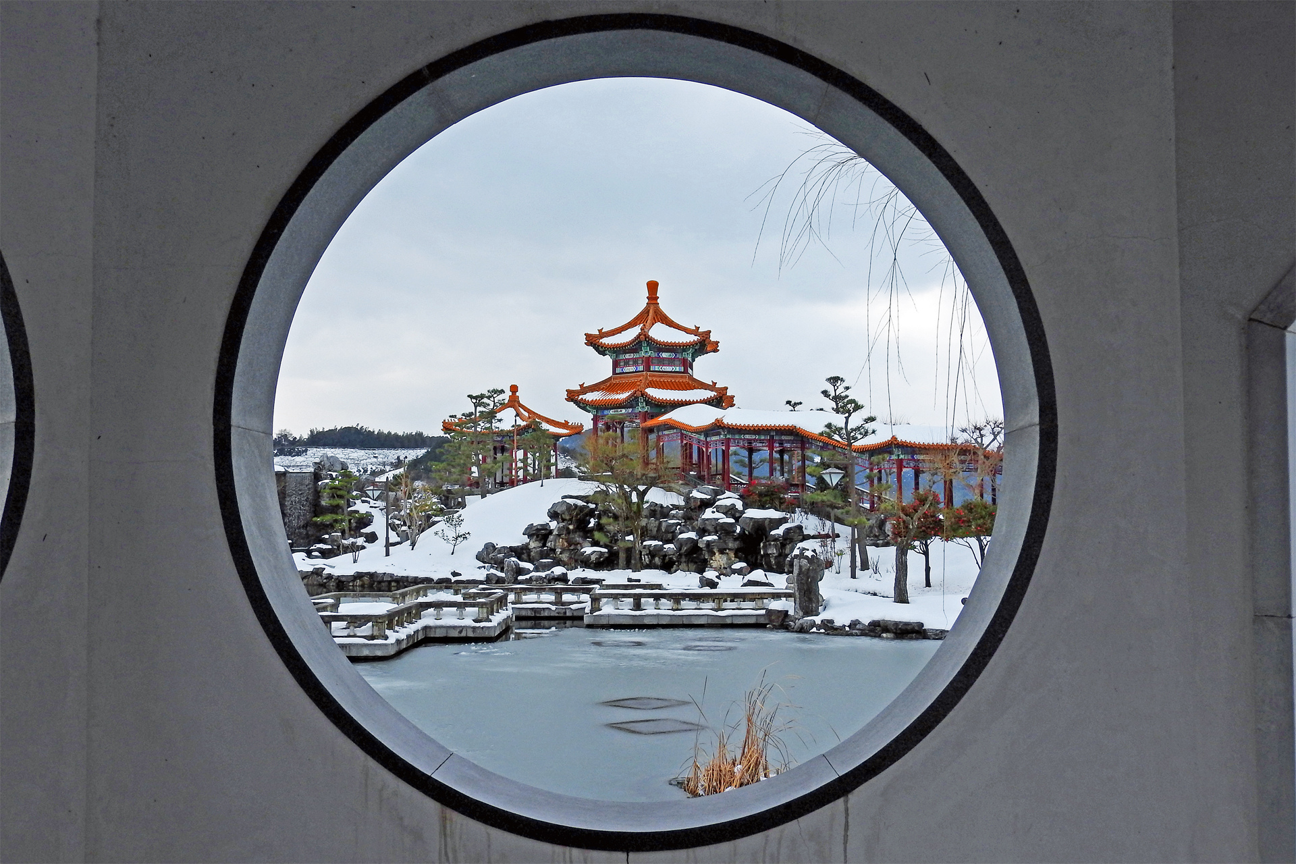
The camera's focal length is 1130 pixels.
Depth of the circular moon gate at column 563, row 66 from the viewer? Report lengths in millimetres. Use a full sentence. The distance between the lens and the circular moon gate at column 563, row 66 is 3044 mm.
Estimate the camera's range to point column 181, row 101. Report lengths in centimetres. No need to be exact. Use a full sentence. Point column 181, row 101 appears at a camera distance of 299 cm.
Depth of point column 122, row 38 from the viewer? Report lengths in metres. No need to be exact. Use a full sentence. From where the picture was taken, point column 122, row 38 is about 2.99 m away.
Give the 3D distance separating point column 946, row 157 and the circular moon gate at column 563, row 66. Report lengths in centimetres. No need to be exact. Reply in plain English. Straight-line distance, point column 946, row 157 to the circular moon gate at column 563, row 66: 105 cm.
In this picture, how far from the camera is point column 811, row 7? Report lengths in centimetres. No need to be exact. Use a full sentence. In this image, the depth of point column 811, row 7 is roughly 298 cm.
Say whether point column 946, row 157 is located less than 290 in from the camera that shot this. Yep
